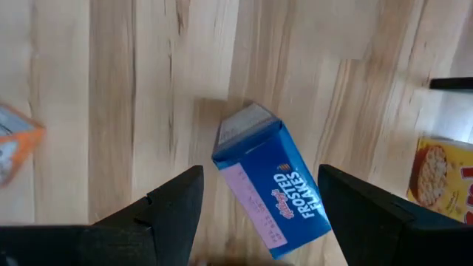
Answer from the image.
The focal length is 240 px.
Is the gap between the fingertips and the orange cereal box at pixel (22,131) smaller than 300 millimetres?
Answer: Yes.
